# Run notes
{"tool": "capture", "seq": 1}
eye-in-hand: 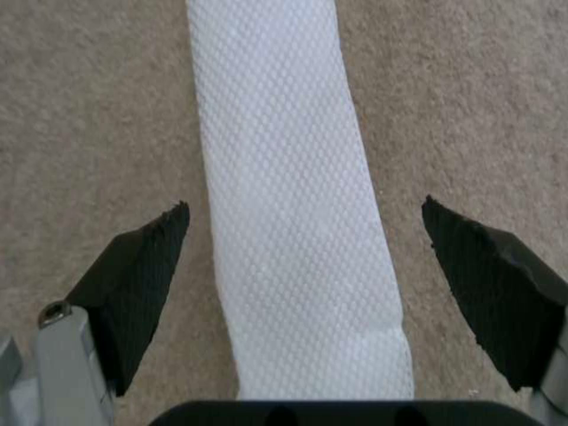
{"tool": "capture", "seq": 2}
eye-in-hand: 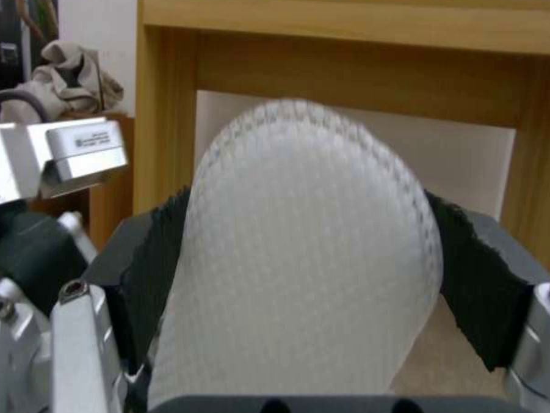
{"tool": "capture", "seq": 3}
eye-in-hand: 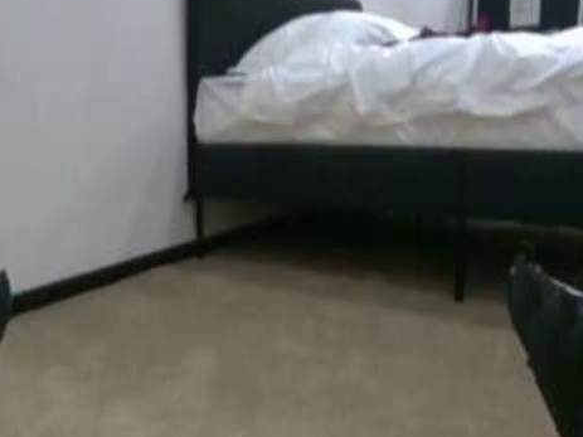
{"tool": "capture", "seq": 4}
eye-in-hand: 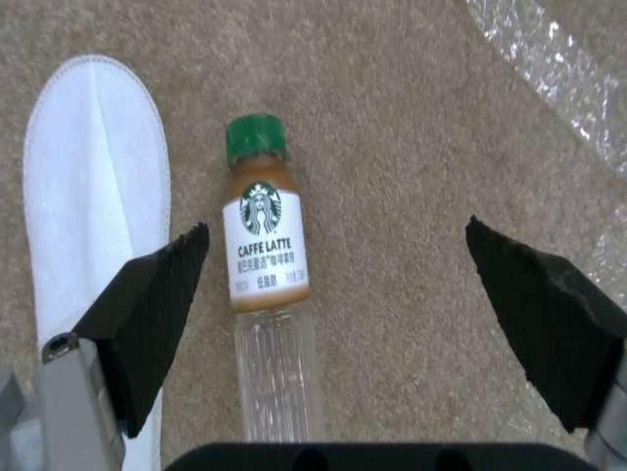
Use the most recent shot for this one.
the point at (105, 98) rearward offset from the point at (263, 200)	0.04 m
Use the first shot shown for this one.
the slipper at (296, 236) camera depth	0.17 m
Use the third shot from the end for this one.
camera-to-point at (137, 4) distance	0.91 m
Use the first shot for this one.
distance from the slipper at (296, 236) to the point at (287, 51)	0.08 m
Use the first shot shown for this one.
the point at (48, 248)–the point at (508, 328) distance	0.21 m
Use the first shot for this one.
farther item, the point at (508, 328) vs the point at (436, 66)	the point at (436, 66)
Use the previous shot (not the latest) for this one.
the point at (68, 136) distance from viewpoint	1.85 m
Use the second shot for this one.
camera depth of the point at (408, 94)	1.18 m
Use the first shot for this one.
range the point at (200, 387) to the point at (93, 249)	0.09 m
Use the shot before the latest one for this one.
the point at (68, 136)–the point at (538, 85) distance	1.33 m
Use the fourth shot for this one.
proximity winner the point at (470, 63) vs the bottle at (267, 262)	the bottle at (267, 262)
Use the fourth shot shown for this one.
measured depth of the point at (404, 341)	0.24 m
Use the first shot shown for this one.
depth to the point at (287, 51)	0.17 m
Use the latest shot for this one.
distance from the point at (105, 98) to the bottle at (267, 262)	0.16 m
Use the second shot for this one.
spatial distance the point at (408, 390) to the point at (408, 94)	0.82 m
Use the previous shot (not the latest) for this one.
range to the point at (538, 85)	1.71 m
